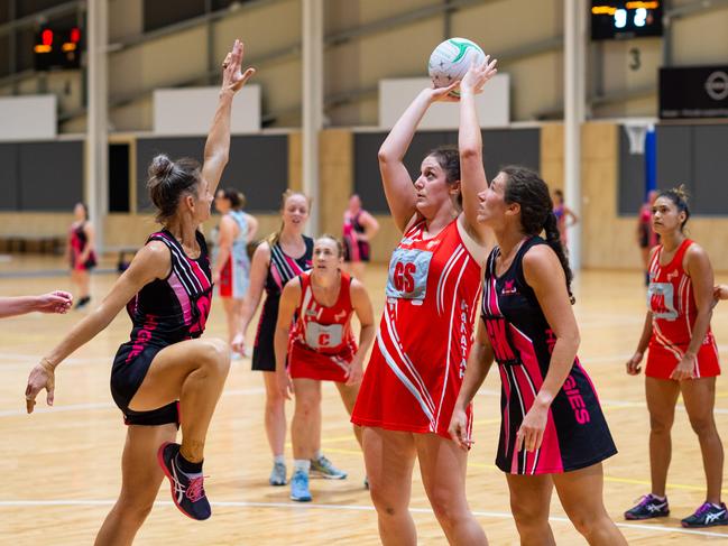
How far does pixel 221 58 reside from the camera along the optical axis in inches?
2015

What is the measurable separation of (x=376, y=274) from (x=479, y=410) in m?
26.0

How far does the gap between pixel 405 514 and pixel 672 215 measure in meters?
3.68

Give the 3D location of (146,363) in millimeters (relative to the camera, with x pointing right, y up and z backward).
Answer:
(-887, -370, -7909)

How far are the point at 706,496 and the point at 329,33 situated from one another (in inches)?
1521

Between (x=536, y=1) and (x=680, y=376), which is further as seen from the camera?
(x=536, y=1)

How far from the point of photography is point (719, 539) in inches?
412

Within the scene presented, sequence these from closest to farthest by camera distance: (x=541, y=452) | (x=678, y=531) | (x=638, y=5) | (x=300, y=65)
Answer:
(x=541, y=452) < (x=678, y=531) < (x=638, y=5) < (x=300, y=65)

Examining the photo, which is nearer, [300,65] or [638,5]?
[638,5]

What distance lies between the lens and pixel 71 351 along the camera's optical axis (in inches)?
301

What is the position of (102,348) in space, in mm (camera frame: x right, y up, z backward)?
(-3242, -932, -24082)

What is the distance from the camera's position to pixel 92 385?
19.3m

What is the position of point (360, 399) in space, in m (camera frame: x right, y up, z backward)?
(-0.01, -0.54, -8.25)

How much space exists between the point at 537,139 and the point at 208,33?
11.3 metres

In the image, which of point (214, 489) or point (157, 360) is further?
point (214, 489)

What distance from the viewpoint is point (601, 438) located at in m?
7.61

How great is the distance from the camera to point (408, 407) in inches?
316

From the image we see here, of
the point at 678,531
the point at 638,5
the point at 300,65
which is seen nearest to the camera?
the point at 678,531

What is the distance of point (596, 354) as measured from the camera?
22.6m

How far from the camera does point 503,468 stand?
25.2 feet

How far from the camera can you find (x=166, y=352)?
7.87 m

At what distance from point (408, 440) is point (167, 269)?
4.06 feet

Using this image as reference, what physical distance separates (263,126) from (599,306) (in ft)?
68.8
